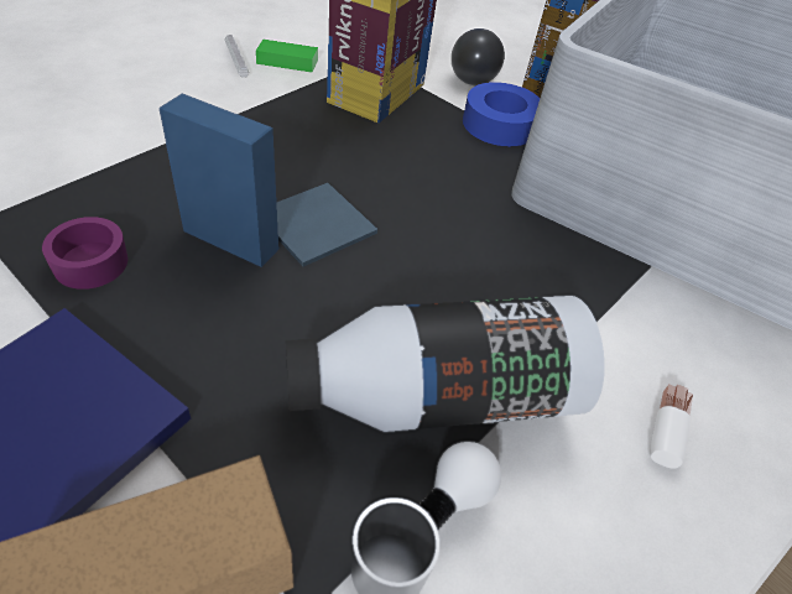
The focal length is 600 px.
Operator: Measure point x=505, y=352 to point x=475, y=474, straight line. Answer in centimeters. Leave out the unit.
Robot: 5.0
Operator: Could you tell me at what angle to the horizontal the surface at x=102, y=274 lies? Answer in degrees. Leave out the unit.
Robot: 87
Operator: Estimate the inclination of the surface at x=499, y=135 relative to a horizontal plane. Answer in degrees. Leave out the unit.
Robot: 90
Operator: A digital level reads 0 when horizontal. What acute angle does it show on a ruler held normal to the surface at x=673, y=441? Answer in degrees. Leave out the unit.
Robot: 87
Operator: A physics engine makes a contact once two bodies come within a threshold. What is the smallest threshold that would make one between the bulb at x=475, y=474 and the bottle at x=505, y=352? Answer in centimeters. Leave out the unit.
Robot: 0.8
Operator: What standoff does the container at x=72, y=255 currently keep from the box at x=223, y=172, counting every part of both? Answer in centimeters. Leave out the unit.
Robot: 3.3
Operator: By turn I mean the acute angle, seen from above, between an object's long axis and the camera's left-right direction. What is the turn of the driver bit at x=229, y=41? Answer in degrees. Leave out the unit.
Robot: 69
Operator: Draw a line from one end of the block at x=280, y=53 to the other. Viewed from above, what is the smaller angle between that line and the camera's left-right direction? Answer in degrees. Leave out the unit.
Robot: 8
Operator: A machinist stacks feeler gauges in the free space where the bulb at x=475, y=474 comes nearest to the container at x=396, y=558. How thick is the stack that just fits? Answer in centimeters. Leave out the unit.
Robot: 0.5
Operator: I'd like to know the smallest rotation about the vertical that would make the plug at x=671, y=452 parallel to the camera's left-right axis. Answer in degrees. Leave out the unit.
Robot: 65
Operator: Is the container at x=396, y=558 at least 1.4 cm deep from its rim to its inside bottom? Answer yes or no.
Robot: yes
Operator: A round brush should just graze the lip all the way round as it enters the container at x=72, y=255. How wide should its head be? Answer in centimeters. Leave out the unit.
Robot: 3.0
